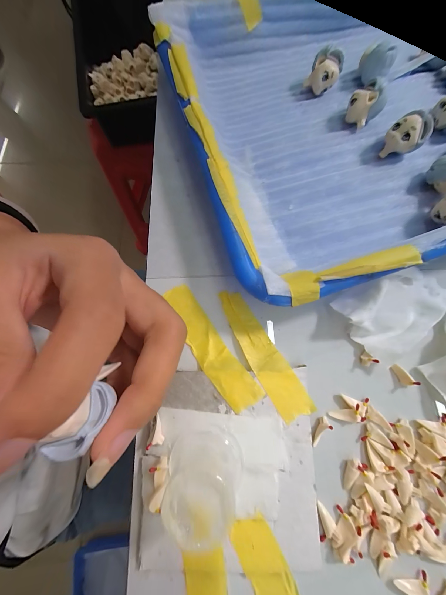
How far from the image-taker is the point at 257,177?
162mm

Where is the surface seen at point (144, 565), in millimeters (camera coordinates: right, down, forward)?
(-39, 131, 106)

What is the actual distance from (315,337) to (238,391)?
0.192 feet

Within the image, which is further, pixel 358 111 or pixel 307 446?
pixel 358 111

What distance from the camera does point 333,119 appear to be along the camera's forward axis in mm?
173

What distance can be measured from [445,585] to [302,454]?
85 mm

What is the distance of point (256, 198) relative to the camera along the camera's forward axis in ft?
0.514

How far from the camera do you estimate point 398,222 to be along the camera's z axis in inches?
5.99

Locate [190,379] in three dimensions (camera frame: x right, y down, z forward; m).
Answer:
(-0.019, 0.048, 0.127)

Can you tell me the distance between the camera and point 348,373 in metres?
0.130

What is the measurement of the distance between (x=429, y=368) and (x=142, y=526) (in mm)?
179

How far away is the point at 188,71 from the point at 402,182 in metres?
0.171

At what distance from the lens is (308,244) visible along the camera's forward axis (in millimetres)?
150

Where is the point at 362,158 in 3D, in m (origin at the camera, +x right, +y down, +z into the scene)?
(0.106, -0.106, 0.165)

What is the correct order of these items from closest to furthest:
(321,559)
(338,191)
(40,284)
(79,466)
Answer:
(40,284) < (321,559) < (338,191) < (79,466)

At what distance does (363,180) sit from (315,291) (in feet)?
0.359

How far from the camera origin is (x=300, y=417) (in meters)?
0.121

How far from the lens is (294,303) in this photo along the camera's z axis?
0.372 ft

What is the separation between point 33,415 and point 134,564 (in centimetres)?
11.8

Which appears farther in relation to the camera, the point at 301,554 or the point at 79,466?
the point at 79,466

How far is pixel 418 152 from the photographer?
16.3 centimetres

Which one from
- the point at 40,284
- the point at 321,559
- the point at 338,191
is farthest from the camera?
the point at 338,191
